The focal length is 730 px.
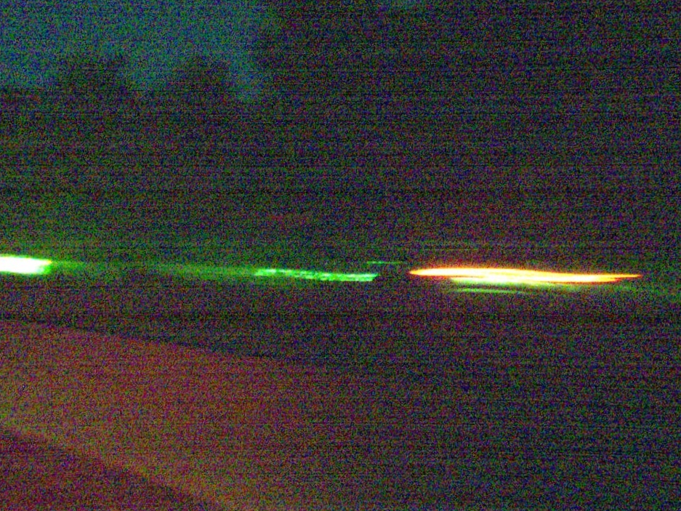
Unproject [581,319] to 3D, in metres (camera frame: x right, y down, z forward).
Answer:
(1.05, 0.27, 3.22)

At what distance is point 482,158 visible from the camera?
31.9m

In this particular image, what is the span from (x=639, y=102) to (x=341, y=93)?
18.8m

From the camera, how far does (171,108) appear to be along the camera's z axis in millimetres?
45927

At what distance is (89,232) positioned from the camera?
1865 inches

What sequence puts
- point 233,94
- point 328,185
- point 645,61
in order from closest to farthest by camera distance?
point 645,61 → point 328,185 → point 233,94

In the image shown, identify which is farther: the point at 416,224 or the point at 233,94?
the point at 233,94

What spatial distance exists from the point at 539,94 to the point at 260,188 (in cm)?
1653

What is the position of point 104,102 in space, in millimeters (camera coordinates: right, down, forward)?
(-18265, -11521, 54891)

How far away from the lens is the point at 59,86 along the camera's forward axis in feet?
191

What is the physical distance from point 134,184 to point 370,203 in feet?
66.9

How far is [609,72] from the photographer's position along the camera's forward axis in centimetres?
2780

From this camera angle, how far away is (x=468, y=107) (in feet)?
104

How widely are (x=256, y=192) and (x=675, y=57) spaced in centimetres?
2258

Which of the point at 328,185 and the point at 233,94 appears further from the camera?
the point at 233,94

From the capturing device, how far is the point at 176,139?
46409 mm

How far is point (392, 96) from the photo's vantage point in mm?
35992

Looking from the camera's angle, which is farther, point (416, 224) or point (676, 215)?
point (416, 224)

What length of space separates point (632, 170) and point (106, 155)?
125ft

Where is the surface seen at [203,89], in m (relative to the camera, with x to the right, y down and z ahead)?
(-9.16, -10.78, 47.79)

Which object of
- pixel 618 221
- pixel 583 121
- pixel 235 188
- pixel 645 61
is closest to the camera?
pixel 618 221

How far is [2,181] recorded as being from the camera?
59274 mm

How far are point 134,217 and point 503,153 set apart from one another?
2667cm
